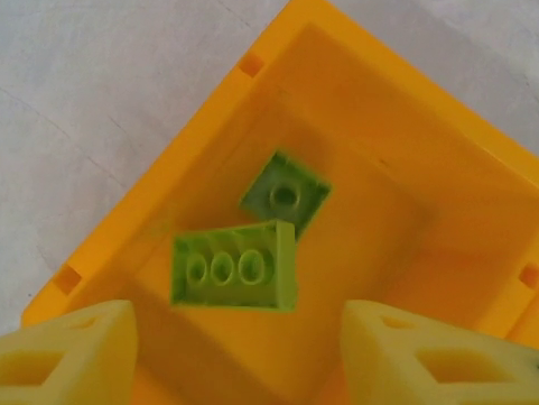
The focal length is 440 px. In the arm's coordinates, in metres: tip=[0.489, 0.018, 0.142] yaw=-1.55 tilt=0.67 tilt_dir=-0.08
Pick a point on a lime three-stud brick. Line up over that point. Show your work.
Lime three-stud brick: pixel (233, 268)
Spot straight below the gripper: (220, 289)
Error right in the image ≈ 0.004 m
Error up in the image ≈ 0.008 m
Image right, in the arm's axes = (cos(yaw), sin(yaw)) = (cos(-1.55), sin(-1.55)) = (0.021, -1.000)
Image up, in the arm's axes = (-sin(yaw), cos(yaw)) = (1.000, 0.021)
Move = error right · image right + error up · image up = 0.004 · (0.021, -1.000) + 0.008 · (1.000, 0.021) = (0.008, -0.004) m
Target = tip + move = (0.489, 0.018) + (0.008, -0.004) = (0.497, 0.014) m
Length of the move = √(0.008² + (-0.004)²) = 0.009 m
Lined up to begin with (within 0.02 m)? 0.009 < 0.02, so yes
